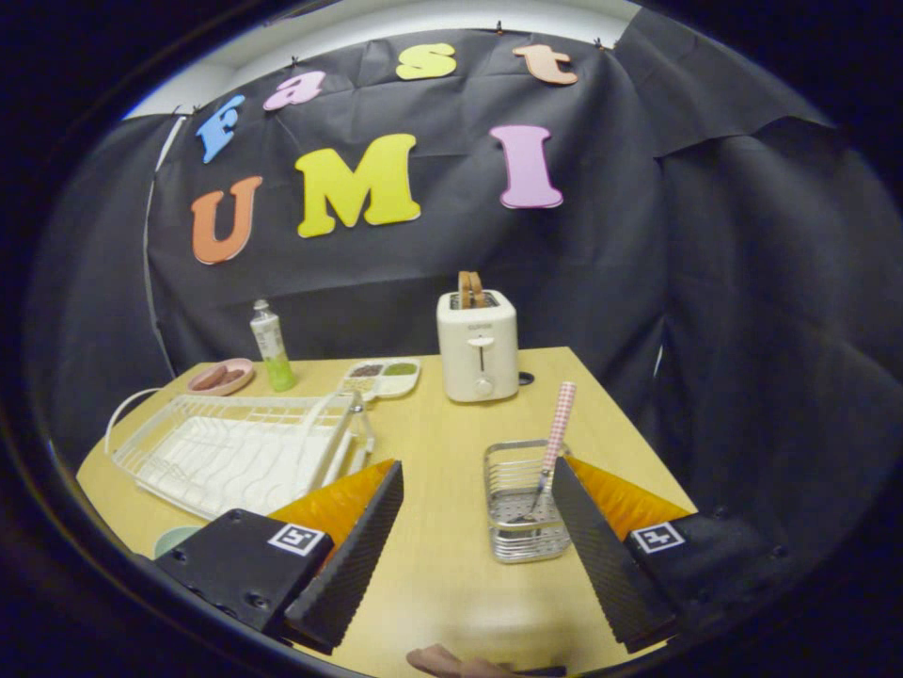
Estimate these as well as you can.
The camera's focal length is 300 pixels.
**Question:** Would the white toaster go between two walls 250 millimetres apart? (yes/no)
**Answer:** Yes

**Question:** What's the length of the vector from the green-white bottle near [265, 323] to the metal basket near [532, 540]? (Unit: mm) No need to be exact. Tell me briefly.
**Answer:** About 621 millimetres.

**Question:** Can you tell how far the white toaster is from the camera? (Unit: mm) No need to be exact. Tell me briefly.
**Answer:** Depth: 448 millimetres.

